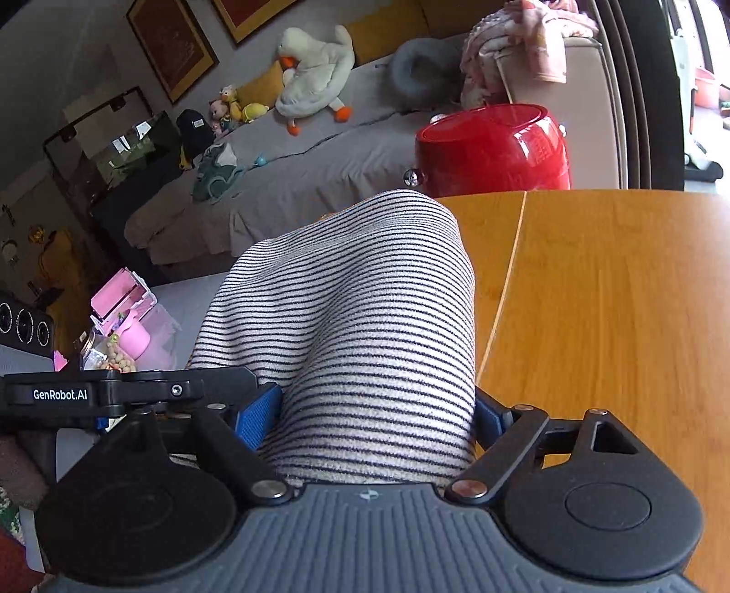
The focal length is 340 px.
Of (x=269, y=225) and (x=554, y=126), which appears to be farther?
(x=269, y=225)

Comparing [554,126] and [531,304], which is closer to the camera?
[531,304]

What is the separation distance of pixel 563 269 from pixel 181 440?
23.6 cm

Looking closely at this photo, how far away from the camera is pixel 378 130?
1.11m

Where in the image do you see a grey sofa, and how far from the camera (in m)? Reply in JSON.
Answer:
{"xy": [297, 182], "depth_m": 1.078}

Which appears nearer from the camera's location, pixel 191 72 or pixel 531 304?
pixel 531 304

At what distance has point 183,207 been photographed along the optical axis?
1890mm

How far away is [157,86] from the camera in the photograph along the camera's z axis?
1.92 m

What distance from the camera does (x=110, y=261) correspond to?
6.914 feet

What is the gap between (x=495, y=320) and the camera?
20.4cm

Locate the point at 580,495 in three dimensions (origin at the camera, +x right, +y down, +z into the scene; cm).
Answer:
(4.1, 3.6, 4.9)

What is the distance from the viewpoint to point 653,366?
0.13 m

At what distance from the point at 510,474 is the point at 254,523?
0.166ft

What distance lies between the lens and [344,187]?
37.52 inches

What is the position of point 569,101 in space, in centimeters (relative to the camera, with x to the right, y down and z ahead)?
(41.0, -42.5, 50.8)

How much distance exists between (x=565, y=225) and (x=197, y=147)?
2.47 meters

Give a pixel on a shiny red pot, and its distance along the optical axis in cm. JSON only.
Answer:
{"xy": [493, 150], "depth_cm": 41.0}

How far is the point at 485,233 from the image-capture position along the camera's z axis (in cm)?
27.7

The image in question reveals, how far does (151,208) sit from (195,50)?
117.0 centimetres
